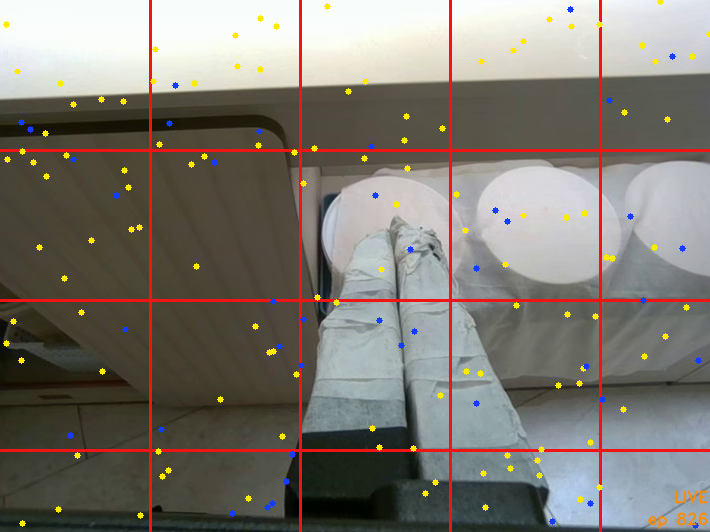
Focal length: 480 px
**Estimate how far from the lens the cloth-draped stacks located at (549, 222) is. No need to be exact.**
82 cm

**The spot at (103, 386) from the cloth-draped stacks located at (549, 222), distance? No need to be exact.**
101 cm

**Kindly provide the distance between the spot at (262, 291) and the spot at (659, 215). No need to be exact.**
69 cm

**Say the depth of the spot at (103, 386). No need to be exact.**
107 cm

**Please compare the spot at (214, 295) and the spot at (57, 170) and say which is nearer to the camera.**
the spot at (57, 170)

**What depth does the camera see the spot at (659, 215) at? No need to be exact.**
82 cm

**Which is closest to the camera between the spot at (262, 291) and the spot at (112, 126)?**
the spot at (112, 126)

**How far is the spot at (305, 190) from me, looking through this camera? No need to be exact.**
60 cm

